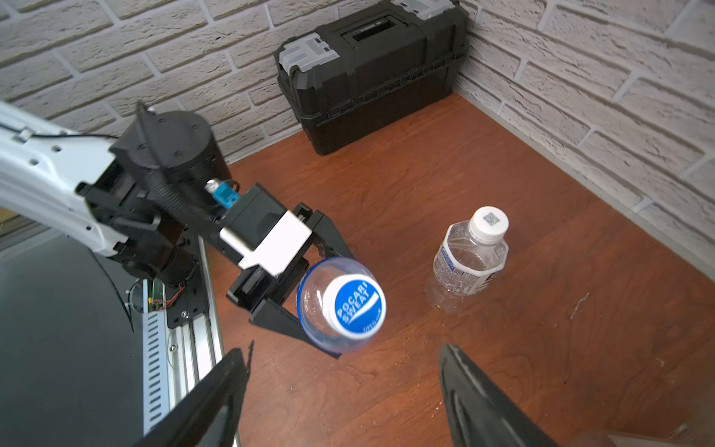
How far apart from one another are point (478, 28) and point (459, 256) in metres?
0.54

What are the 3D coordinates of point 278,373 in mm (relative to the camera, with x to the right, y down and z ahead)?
(-102, 221, 385)

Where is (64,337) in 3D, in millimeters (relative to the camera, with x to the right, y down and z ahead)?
(-516, 204, 462)

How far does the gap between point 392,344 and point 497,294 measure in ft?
0.60

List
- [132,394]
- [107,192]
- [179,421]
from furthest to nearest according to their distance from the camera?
[132,394]
[107,192]
[179,421]

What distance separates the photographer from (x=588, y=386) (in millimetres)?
327

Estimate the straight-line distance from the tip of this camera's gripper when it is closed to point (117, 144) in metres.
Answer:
0.23

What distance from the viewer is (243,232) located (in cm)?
14.1

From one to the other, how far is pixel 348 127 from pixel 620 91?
46.1 cm

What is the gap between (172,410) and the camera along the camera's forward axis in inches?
2.66

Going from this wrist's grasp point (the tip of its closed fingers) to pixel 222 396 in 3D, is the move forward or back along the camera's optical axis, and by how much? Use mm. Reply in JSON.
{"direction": "back", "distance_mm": 17}

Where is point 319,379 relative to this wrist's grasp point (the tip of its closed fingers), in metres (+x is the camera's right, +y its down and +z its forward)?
(-0.039, 0.171, 0.278)

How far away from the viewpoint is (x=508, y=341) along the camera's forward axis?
0.36 m

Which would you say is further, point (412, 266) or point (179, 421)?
point (412, 266)

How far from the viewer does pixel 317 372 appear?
0.38 m

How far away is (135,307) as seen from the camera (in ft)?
1.54

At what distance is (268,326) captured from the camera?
18.8 centimetres

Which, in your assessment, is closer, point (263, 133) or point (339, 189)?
point (339, 189)

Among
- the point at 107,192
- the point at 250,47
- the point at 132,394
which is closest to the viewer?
the point at 107,192

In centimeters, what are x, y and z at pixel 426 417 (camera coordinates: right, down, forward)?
(10.8, 24.6, 33.3)

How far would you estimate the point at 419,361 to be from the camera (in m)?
0.37

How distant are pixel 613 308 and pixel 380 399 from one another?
364 millimetres

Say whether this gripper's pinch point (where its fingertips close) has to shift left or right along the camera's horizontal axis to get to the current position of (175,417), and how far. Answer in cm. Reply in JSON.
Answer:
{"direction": "left", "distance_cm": 4.4}

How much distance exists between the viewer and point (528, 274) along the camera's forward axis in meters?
0.41

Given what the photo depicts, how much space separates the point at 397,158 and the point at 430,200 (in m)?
0.13

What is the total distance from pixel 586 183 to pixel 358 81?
0.48 metres

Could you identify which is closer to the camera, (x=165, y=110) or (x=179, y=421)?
(x=179, y=421)
